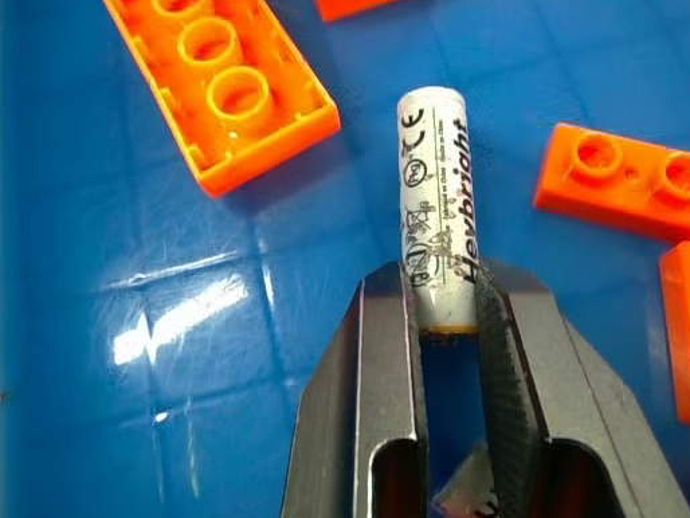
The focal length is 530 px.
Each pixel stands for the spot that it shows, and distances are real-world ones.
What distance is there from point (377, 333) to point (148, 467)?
0.209 feet

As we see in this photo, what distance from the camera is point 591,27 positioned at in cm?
13.0

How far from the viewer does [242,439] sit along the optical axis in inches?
4.27

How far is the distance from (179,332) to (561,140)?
92mm

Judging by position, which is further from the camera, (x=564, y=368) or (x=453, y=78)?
(x=453, y=78)

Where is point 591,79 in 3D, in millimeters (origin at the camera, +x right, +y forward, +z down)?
(60, 125, -44)

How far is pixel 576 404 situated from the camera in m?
0.06

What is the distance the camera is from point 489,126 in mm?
124

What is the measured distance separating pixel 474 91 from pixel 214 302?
3.12 inches

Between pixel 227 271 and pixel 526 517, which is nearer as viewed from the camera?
pixel 526 517

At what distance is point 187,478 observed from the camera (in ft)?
0.35

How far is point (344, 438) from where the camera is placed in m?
0.06

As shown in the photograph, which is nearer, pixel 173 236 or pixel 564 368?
pixel 564 368

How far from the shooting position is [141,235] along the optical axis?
0.12m

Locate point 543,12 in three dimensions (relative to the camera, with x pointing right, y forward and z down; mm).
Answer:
(51, 132, -64)

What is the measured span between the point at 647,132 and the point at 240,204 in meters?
0.10

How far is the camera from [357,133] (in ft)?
0.41

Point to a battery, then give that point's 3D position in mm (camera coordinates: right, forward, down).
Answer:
[434,212], at (18, 104, -9)
